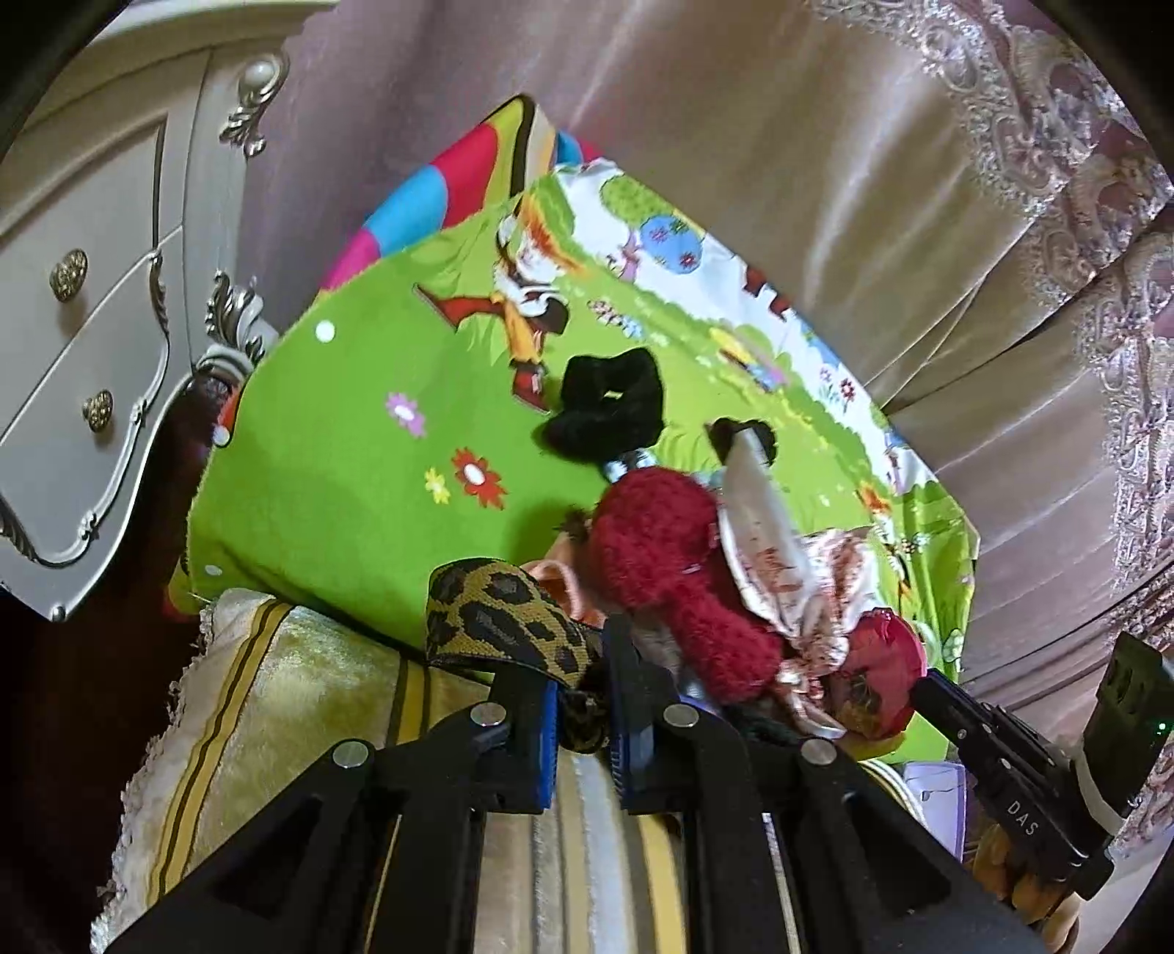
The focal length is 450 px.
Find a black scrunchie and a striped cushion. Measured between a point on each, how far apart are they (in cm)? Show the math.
Black scrunchie: pixel (609, 401), depth ≈ 26.1 cm
Striped cushion: pixel (293, 734), depth ≈ 10.9 cm
Difference in the image plane ≈ 17.2 cm
Depth difference = 26.1 − 10.9 = 15.2 cm
Straight-line distance = √(difference in the image plane² + depth difference²) = √(17.2² + 15.2²) = 23.0 cm
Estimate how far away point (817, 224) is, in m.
0.466
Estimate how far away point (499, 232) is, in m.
0.306
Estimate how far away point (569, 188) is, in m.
0.467
